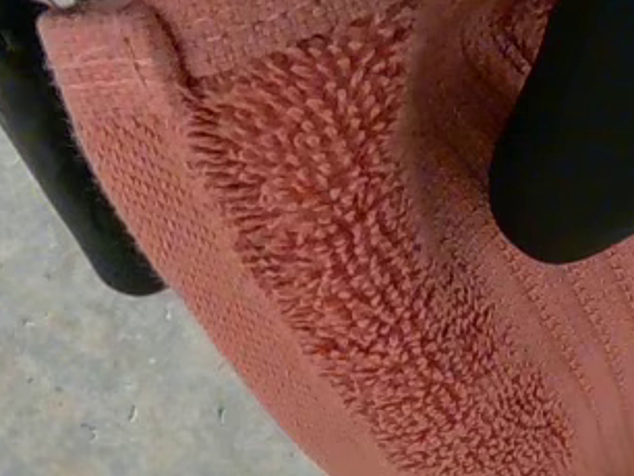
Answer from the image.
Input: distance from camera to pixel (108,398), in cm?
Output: 58.6
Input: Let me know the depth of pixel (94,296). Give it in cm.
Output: 58.3
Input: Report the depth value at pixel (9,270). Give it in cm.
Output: 56.6
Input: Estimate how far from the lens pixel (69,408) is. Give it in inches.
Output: 22.7
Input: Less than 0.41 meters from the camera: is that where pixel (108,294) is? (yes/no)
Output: no
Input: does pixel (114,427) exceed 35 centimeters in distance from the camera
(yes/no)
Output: yes
